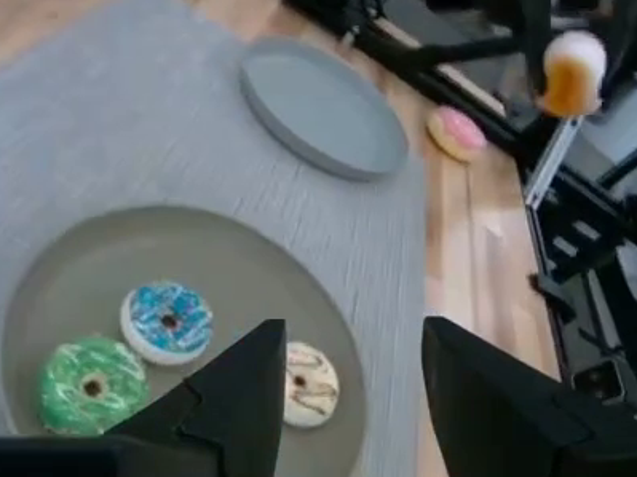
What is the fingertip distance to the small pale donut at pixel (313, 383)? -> I estimate 7.8 in.
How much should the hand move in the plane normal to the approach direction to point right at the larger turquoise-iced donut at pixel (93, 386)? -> Move the gripper 4.3 in to the left and 3.2 in down.
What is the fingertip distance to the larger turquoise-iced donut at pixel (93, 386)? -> I estimate 6.7 in.
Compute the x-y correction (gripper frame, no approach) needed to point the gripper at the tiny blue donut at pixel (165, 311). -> The alignment correction needed for the tiny blue donut at pixel (165, 311) in the gripper's frame is 3.5 in to the left and 2.7 in down.
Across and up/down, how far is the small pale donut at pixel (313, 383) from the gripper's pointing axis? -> Aligning the claw with the small pale donut at pixel (313, 383) in gripper coordinates takes 0.4 in to the left and 4.6 in down.
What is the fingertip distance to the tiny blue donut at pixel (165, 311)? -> I estimate 7.5 in.
